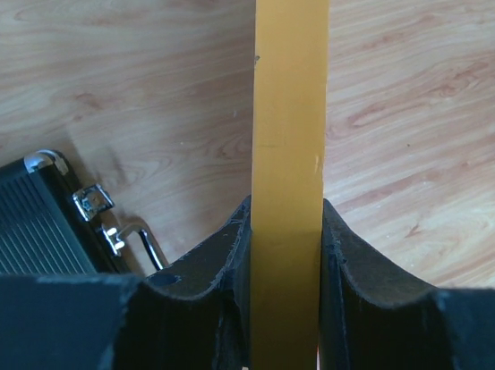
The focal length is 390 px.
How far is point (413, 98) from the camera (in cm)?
47.7
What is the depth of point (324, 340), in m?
0.105
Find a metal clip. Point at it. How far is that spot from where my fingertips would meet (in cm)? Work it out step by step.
Where the fingertips would meet: at (286, 204), depth: about 14.9 cm
Metal clip: at (91, 197), depth: about 34.8 cm
Forward = object depth - fingertip depth = 34.8 - 14.9 = 19.9 cm
Right of the fingertips: about -17.8 cm
Down from the fingertips: about 1.8 cm
Distance = sqrt(forward^2 + right^2 + down^2) = sqrt(19.9^2 + (-17.8)^2 + 1.8^2) = 26.8 cm
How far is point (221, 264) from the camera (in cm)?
8.3
